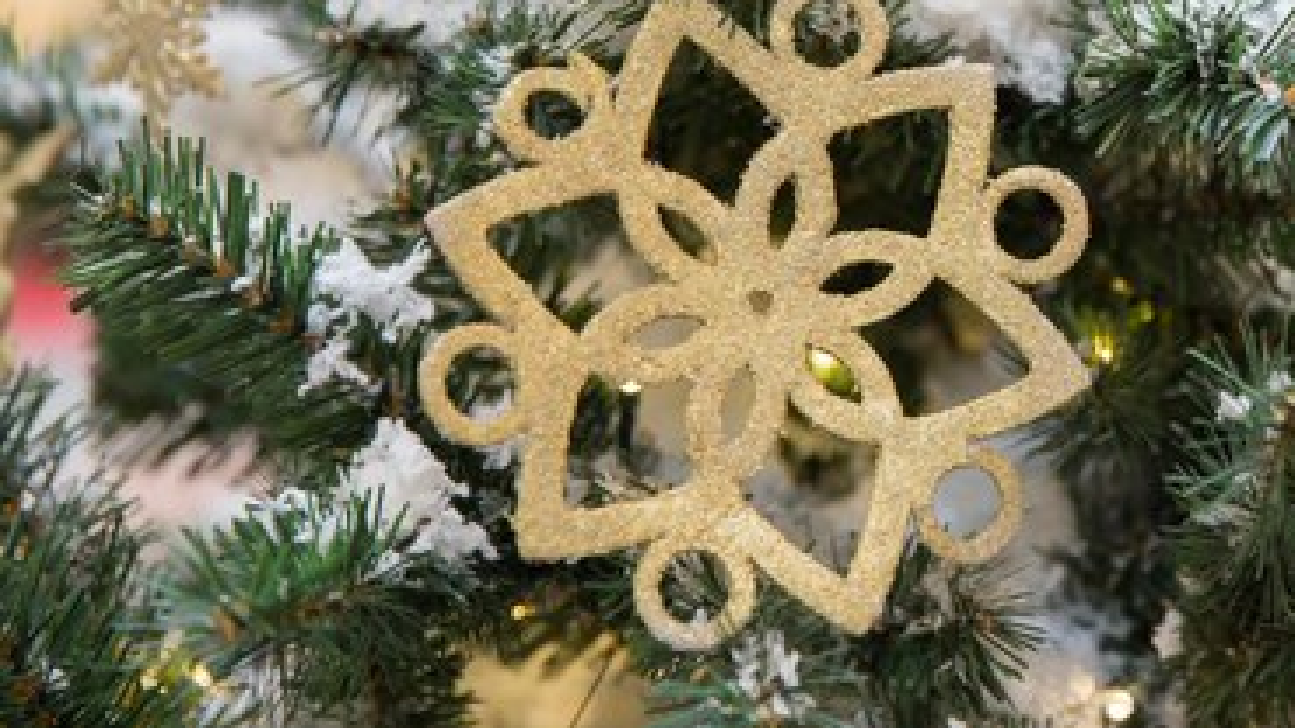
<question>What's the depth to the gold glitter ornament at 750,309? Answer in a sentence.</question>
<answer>From the viewpoint of this photo, the gold glitter ornament at 750,309 is 75.8 cm away.</answer>
